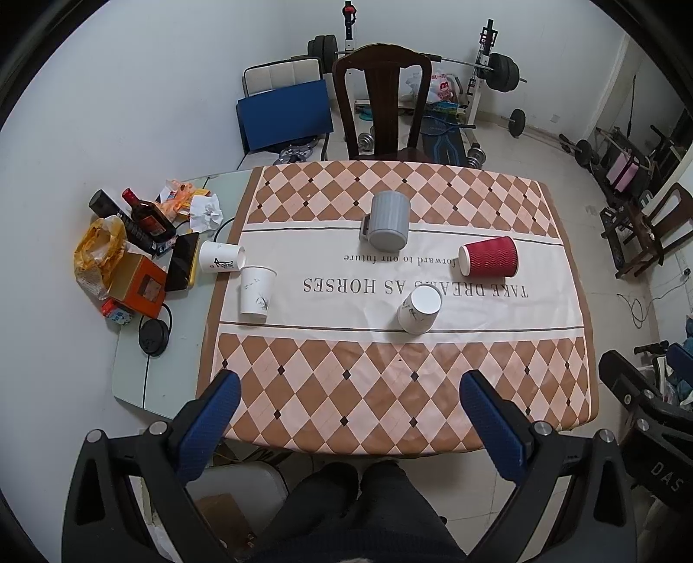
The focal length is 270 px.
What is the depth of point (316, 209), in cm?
60.0
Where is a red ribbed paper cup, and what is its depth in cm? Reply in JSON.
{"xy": [494, 257], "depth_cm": 45.1}
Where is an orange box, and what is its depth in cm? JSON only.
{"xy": [138, 282], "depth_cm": 44.3}
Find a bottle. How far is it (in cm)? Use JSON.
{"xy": [147, 215], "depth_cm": 50.6}
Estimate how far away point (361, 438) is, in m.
0.407
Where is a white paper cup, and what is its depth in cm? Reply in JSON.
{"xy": [256, 278], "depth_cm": 46.6}
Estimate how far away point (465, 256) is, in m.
0.472
